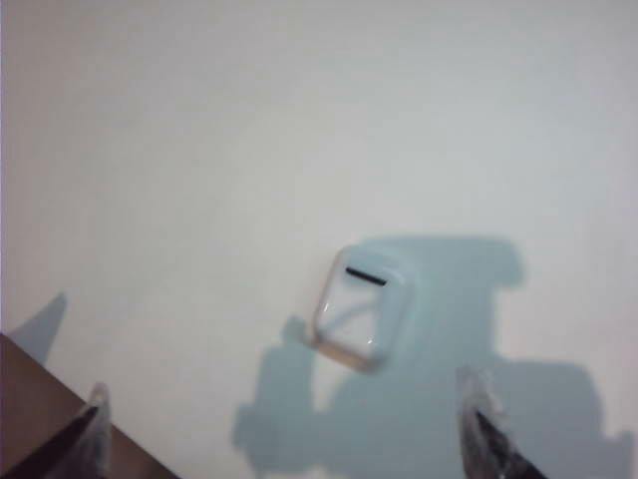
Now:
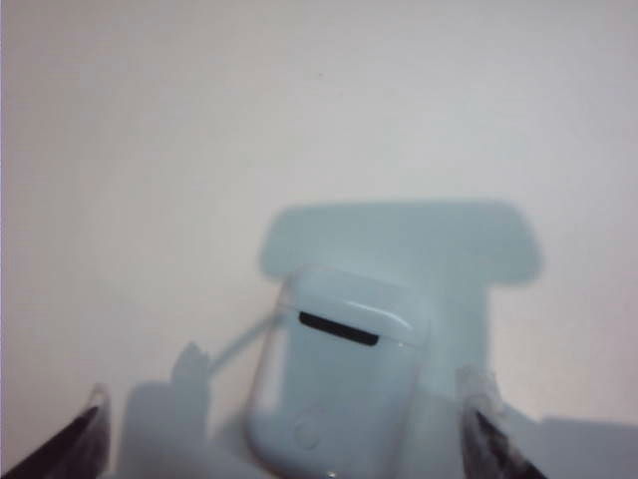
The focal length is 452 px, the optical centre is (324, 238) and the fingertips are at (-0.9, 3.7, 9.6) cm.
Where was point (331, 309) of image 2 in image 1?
[362, 266]
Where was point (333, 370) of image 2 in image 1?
[361, 296]
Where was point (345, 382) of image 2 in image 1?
[367, 302]
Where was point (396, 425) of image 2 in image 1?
[392, 326]
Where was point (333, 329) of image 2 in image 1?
[363, 276]
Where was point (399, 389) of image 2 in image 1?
[396, 308]
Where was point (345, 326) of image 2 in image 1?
[369, 275]
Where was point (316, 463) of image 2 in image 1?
[349, 340]
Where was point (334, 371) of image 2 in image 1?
[362, 297]
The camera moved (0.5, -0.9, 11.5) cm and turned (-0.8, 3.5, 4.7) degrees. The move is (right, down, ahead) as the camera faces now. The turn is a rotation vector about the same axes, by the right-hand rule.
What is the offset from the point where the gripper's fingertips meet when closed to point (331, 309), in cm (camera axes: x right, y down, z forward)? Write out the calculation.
In image 1: (362, 266)
Lens distortion: small
Without the rotation = (362, 266) rotated by (0.8, -3.5, -4.7) degrees = (336, 258)
Disparity in y = 258 - 309 = -51 px
Pixels from centre = 258 - 238 = 20 px
Depth = (focal length · move down - pixels from centre · move ahead) / disparity = (452 · (-0.9) - 20 · 11.5) / (-51) = (-406.8 - 230) / (-51) = -636.8 / (-51) = 12.5 cm
Right of the camera = (x - centre x) · depth / focal length = (331 - 324) · 12.5 / 452 = 0.2 cm
Down from the camera = (y - centre y) · depth / focal length = (309 - 238) · 12.5 / 452 = 2.0 cm
From the fingertips = (right, down, depth) - fingertips = (0.2, 2.0, 12.5) - (-0.9, 3.7, 9.6) = (1.1, -1.7, 2.9) cm
Between the fingers? no
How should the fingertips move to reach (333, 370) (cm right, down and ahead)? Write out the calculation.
In image 1: (361, 296)
Lens distortion: small
Without the rotation = (361, 296) rotated by (0.8, -3.5, -4.7) degrees = (338, 287)
Disparity in y = 287 - 370 = -83 px
Pixels from centre = 287 - 238 = 49 px
Depth = (focal length · move down - pixels from centre · move ahead) / disparity = (452 · (-0.9) - 49 · 11.5) / (-83) = (-406.8 - 563.5) / (-83) = -970.3 / (-83) = 11.7 cm
Right of the camera = (x - centre x) · depth / focal length = (333 - 324) · 11.7 / 452 = 0.2 cm
Down from the camera = (y - centre y) · depth / focal length = (370 - 238) · 11.7 / 452 = 3.4 cm
From the fingertips = (right, down, depth) - fingertips = (0.2, 3.4, 11.7) - (-0.9, 3.7, 9.6) = (1.1, -0.3, 2.1) cm
Between the fingers? no
